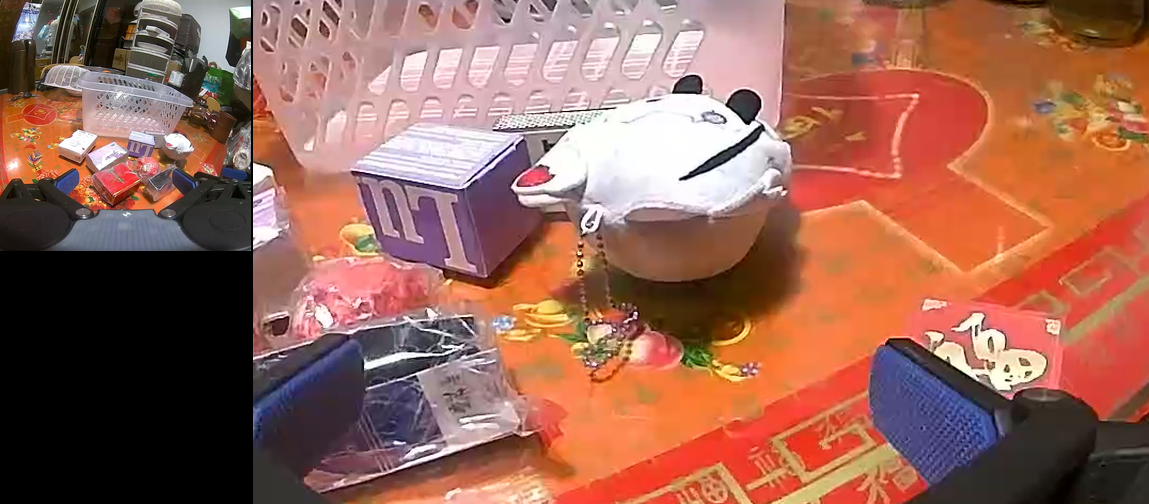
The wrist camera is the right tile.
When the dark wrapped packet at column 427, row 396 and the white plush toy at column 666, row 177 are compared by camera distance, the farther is the white plush toy.
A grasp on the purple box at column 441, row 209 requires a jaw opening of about 68 millimeters.
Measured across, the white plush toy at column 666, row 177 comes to 62 millimeters.
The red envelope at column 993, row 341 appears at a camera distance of 216 millimeters.
